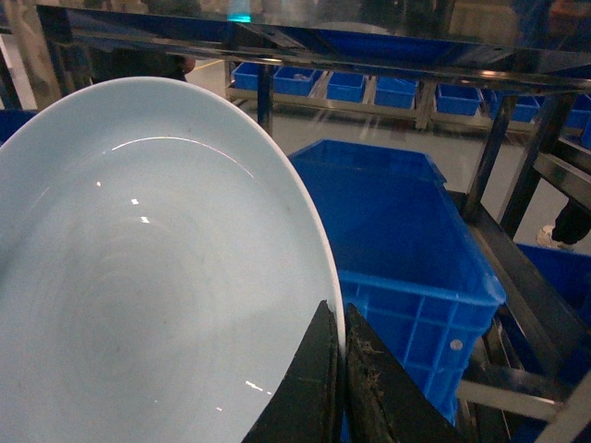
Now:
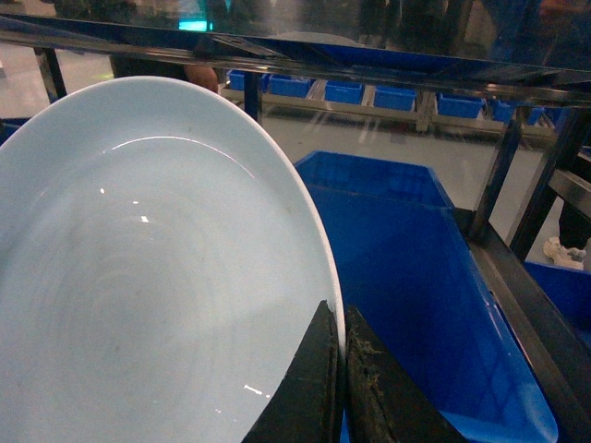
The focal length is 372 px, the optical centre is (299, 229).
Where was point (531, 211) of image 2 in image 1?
[518, 192]
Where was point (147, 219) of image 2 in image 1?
moved
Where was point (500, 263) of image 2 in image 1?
[489, 238]
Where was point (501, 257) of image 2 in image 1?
[493, 234]
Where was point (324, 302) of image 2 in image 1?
on the gripper
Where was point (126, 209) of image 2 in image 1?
moved
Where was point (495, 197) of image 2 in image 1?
[486, 181]
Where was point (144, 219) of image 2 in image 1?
moved
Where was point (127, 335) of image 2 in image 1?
moved
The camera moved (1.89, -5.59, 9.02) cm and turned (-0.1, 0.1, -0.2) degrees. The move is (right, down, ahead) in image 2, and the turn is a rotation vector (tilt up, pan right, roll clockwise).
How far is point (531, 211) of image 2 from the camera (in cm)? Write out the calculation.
Same point in image 1: (518, 192)
Lens distortion: small
Corrected for the turn = (518, 192) rotated by (0.1, -0.1, 0.2) degrees = (517, 192)
Parallax in y = 192 − 211 = -19 px
Pixels from centre = 192 − 229 = -37 px
Depth = (focal length × move down − pixels from centre × move ahead) ÷ parallax = (372 × (-5.59) − (-37) × 9.02) ÷ (-19) = (-2079.48 − (-333.74)) ÷ (-19) = -1745.74 ÷ (-19) = 91.9 cm
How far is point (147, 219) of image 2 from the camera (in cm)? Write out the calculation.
Same point in image 1: it moved, so can't triangulate
Depth ≈ 13.9 cm
